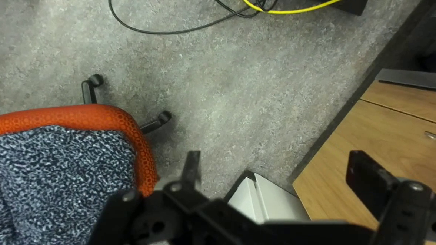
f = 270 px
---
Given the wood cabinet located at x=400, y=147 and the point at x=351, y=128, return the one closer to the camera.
wood cabinet located at x=400, y=147

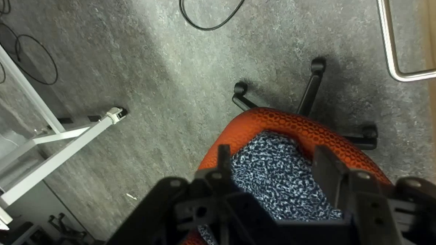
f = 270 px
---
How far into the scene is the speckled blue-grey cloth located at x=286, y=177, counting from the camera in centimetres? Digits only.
60.6

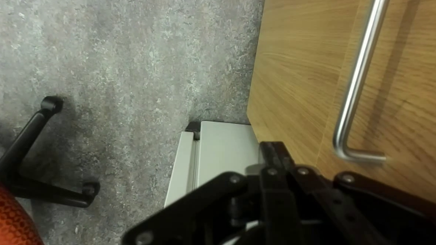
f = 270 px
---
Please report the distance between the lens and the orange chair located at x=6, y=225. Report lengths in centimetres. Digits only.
53.2

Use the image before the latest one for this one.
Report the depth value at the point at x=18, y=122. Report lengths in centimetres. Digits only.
225.3

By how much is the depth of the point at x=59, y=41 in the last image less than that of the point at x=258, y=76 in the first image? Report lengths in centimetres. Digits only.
34.6

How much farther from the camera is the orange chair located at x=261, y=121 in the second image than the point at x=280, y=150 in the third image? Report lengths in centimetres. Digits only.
51.0

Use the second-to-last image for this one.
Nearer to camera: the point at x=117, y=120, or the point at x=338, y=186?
point at x=338, y=186

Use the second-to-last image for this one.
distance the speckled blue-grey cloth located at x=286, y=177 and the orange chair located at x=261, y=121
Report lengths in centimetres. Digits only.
14.6

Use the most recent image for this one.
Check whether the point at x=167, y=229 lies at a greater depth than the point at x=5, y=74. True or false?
False.

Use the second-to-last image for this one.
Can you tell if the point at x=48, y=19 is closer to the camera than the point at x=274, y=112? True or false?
False.

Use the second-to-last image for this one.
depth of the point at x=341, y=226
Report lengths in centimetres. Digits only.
9.4

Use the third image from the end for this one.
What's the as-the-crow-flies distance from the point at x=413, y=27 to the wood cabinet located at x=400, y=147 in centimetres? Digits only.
63.1

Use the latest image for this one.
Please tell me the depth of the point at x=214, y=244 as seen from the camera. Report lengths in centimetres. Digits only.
11.1

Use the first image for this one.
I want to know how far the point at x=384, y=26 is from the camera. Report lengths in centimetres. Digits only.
115.6

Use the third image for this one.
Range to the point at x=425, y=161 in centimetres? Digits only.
13.0

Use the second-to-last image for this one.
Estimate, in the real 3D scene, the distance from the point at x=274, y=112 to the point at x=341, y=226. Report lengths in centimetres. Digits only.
59.2

